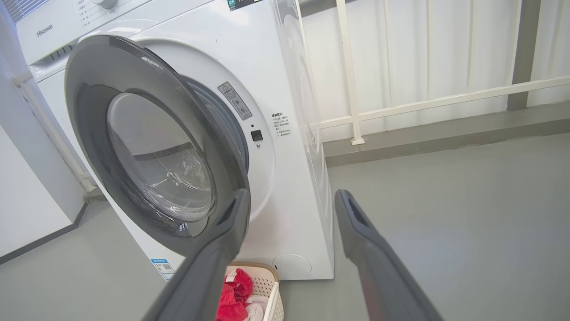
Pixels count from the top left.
Question: What's the depth to the point at (443,174)? Tell me briefly.
Answer: The scene depth at the point at (443,174) is 0.871 metres.

Question: Would you say the point at (506,129) or the point at (123,291) is farther from the camera? Use a full sentence.
Answer: Of the point at (506,129) and the point at (123,291), the more distant from the viewpoint is the point at (506,129).

Question: The point at (437,154) — depth? Use a full sentence.
Answer: Measured from the camera, the point at (437,154) is 1.031 metres away.

Question: How far does the point at (443,174) sit from the point at (339,31)? Use a full sentence.
Answer: The segment joining the point at (339,31) and the point at (443,174) has a length of 0.767 metres.

Question: Compare the point at (471,154) with the point at (50,163): which one is closer to the camera? Use a full sentence.
Answer: Of the point at (471,154) and the point at (50,163), nearest the camera position is the point at (471,154).

Question: In three-dimensional space, how far apart are the point at (506,129) and the point at (50,163)? Use a full sentence.
Answer: In the real scene, the point at (506,129) and the point at (50,163) are separated by 2.601 metres, point to point.

Question: What's the distance to the point at (339,31) from the camera position? Tell me briefly.
Answer: The point at (339,31) sits 0.999 metres from the camera.

